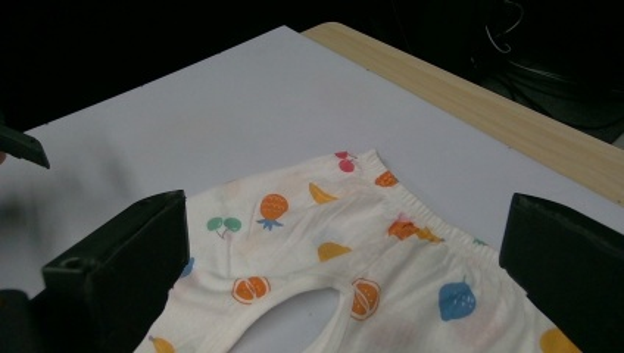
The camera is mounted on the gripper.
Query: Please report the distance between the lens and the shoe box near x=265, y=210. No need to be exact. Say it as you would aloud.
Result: no shoe box in view
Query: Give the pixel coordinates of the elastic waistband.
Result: x=411, y=214
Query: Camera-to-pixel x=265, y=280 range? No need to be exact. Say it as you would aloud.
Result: nine inches
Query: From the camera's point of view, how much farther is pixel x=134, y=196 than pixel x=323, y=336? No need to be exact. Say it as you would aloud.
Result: four inches
